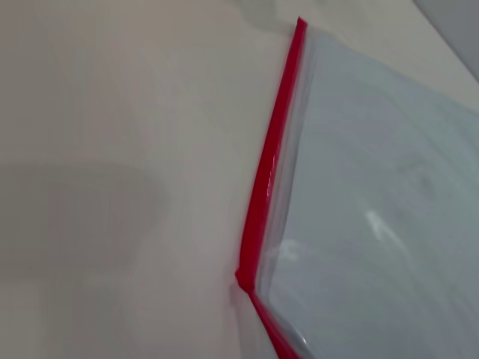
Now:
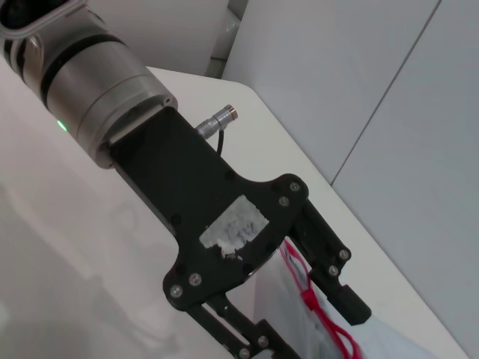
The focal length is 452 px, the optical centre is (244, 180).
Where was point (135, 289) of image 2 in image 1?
[164, 35]
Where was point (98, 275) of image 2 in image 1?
[118, 14]
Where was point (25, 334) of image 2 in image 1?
[33, 59]
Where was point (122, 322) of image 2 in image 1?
[150, 65]
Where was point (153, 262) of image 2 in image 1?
[183, 11]
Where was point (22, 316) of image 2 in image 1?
[29, 41]
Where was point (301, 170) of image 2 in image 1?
out of view
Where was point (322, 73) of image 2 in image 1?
out of view
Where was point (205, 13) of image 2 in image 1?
out of view
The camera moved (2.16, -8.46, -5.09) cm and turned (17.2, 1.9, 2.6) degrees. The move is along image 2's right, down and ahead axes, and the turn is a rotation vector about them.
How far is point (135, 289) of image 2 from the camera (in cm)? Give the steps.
Same point in image 1: (164, 35)
Lens distortion: small
Without the rotation = (164, 35) rotated by (-17.2, -1.9, -2.6) degrees = (149, 179)
Parallax in y = 179 − 289 = -110 px
Pixels from centre = 179 − 180 = -1 px
Depth = (focal length × move down − pixels from centre × move ahead) ÷ parallax = (452 × (-8.46) − (-1) × (-5.09)) ÷ (-110) = (-3823.92 − 5.09) ÷ (-110) = -3829.01 ÷ (-110) = 34.8 cm
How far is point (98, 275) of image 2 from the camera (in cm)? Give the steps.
Same point in image 1: (118, 14)
Lens distortion: small
Without the rotation = (118, 14) rotated by (-17.2, -1.9, -2.6) degrees = (105, 161)
Parallax in y = 161 − 275 = -114 px
Pixels from centre = 161 − 180 = -19 px
Depth = (focal length × move down − pixels from centre × move ahead) ÷ parallax = (452 × (-8.46) − (-19) × (-5.09)) ÷ (-114) = (-3823.92 − 96.71) ÷ (-114) = -3920.63 ÷ (-114) = 34.4 cm
